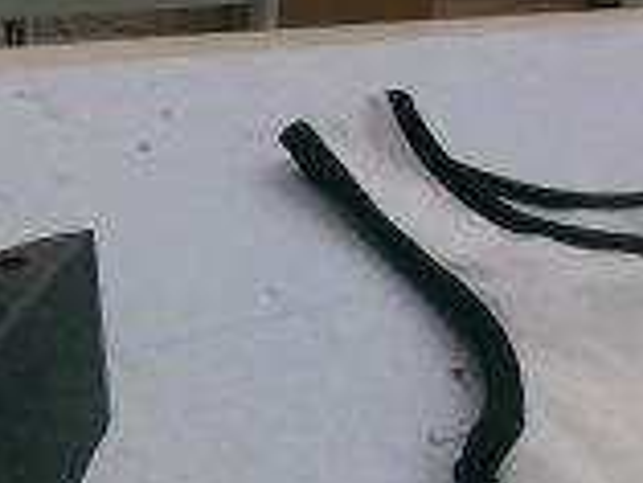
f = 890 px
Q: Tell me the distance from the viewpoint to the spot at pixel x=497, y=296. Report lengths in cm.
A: The depth is 25.4 centimeters.
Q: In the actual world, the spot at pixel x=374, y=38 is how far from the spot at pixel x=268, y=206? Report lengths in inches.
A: About 8.0 inches.
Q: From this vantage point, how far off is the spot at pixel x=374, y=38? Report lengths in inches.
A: Depth: 18.3 inches.
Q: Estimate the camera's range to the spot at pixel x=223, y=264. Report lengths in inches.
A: The depth is 10.1 inches.
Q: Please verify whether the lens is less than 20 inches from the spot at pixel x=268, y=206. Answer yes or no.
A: yes
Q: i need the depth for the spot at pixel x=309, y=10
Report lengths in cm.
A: 234.0 centimeters from the camera.
